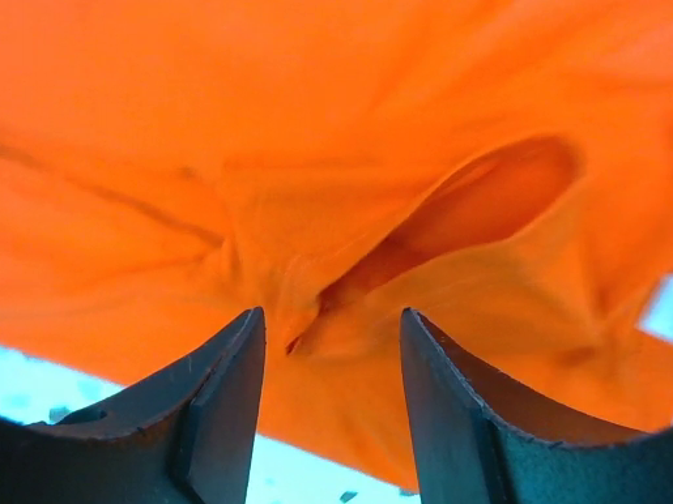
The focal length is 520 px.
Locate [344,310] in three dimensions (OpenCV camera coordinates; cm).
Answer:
(0.3, 2.4, 21.5)

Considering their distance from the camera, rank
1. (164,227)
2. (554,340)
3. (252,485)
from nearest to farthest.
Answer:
(554,340) < (164,227) < (252,485)

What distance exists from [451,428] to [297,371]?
5.96 inches

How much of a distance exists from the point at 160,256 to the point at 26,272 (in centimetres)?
7.4

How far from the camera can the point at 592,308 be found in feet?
0.67

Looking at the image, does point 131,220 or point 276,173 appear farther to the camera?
point 131,220

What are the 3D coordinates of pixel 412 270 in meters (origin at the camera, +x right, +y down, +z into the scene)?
(0.029, 0.007, 0.200)

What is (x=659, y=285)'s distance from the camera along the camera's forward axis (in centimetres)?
19.7

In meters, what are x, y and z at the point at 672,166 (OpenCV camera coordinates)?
(0.119, -0.030, 0.181)

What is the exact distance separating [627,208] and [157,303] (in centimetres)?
20.5

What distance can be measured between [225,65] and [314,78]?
38 mm

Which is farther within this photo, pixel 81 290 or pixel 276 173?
pixel 81 290

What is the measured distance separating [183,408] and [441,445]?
0.05m

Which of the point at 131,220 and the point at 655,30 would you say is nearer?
the point at 655,30

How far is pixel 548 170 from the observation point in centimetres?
19.1

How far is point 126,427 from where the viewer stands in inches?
2.60

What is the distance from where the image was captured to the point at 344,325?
219 millimetres

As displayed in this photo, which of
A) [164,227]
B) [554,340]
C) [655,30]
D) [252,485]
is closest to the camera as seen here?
[655,30]

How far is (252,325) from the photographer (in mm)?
128

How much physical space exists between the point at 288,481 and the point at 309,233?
0.13m

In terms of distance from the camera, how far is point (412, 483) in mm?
239

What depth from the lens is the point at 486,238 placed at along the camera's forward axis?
200 mm

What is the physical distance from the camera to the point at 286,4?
0.667ft
